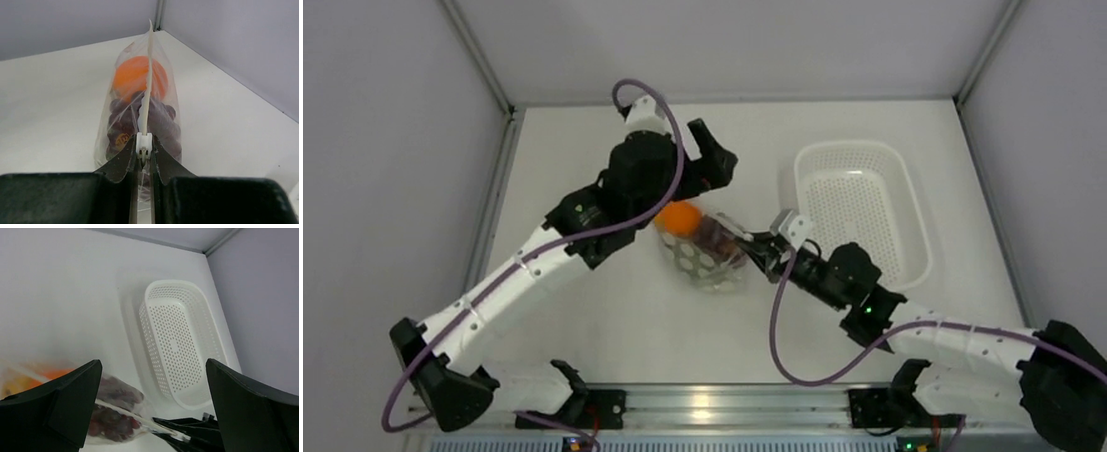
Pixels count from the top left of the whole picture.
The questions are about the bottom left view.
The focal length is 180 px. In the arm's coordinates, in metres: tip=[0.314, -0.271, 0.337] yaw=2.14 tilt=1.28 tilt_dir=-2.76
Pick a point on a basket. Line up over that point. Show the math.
Basket: at (178, 344)
Going straight down, the gripper lands at: (80, 390)
Offset right in the picture ≈ 0.274 m
Offset up in the picture ≈ 0.156 m
Picture right, in the arm's axes = (cos(yaw), sin(yaw)) = (cos(2.14), sin(2.14)) = (-0.539, 0.842)
Picture up, in the arm's axes = (-sin(yaw), cos(yaw)) = (-0.842, -0.539)
Move = offset right × picture right + offset up × picture up = 0.274 × (-0.539, 0.842) + 0.156 × (-0.842, -0.539) = (-0.279, 0.147) m
Goal = tip + move = (0.314, -0.271) + (-0.279, 0.147) = (0.035, -0.124) m
Distance to move = √((-0.279)² + 0.147²) = 0.315 m
Already lined up (within 0.02 m)? 0.315 ≥ 0.02, so no
